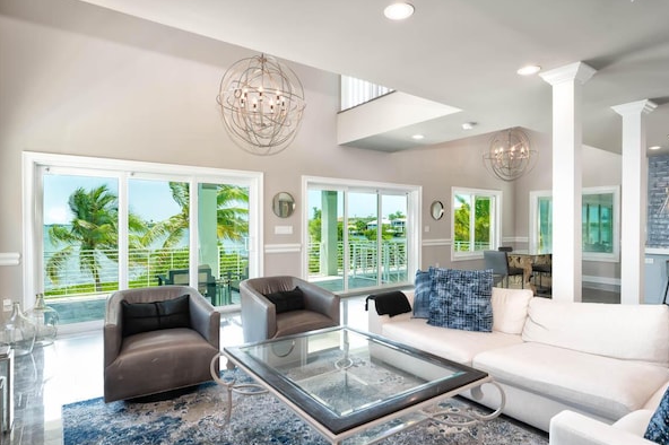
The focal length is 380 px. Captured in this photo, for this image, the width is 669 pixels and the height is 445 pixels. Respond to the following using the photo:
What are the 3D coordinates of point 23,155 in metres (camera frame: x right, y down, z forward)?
(-3.26, -0.70, 4.11)

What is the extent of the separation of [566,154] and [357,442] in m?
2.81

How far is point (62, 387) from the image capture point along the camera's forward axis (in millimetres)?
2832

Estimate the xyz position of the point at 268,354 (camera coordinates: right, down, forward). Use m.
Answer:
(-0.42, 0.85, 2.47)

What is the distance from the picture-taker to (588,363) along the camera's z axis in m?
2.26

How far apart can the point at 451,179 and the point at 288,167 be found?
12.8 feet

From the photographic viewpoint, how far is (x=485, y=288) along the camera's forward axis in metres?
3.13

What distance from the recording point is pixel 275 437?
2.29m

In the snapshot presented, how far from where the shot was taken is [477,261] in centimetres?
869

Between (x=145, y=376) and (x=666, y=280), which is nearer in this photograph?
(x=145, y=376)

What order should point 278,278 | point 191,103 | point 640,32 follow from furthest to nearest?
point 191,103 > point 278,278 > point 640,32

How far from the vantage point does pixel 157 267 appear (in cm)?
500

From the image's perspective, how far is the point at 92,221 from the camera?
4601mm

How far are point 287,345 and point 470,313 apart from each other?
1480 mm

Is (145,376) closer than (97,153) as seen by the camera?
Yes

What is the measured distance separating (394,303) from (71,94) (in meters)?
4.17

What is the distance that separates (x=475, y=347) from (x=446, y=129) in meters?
3.53

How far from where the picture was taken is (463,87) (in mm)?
3785

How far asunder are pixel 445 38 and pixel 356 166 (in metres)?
3.95

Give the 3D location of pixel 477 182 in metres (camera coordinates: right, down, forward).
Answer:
(3.24, -0.90, 8.65)

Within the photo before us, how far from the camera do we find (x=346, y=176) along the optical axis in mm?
6592

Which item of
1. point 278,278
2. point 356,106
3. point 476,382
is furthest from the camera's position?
point 356,106

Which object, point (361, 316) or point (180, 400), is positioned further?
point (361, 316)
